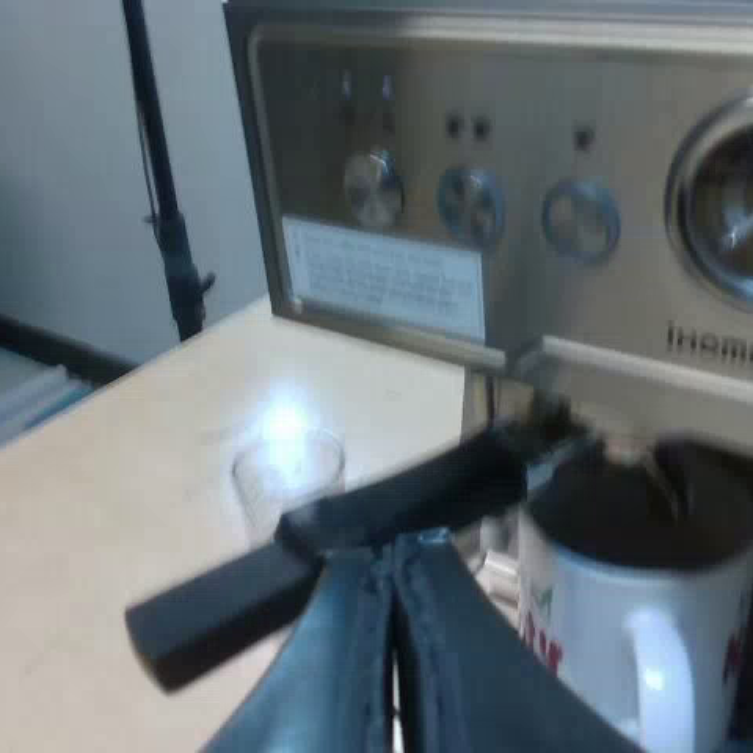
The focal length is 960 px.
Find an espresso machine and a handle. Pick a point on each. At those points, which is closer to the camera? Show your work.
Espresso machine: at (595, 203), depth ≈ 21.9 cm
Handle: at (661, 651), depth ≈ 29.0 cm
Comparison: 21.9 < 29.0
Closer: espresso machine
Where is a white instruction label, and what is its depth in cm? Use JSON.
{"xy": [403, 281], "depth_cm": 26.4}
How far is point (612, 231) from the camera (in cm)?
22.0
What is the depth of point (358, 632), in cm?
9.5
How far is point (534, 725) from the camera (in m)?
0.075
